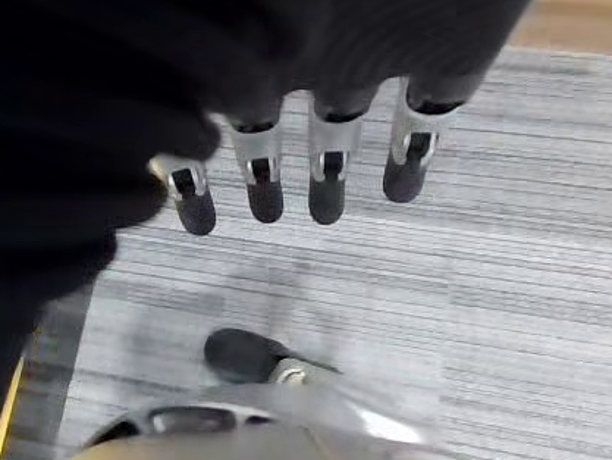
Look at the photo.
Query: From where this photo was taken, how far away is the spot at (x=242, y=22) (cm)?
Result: 6.5
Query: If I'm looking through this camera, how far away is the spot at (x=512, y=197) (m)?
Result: 0.636
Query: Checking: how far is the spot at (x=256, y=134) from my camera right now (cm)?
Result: 15.9
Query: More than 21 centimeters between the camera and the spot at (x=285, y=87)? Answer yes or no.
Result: no
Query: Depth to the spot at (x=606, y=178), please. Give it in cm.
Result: 63.9
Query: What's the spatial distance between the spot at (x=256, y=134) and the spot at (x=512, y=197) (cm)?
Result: 55.2
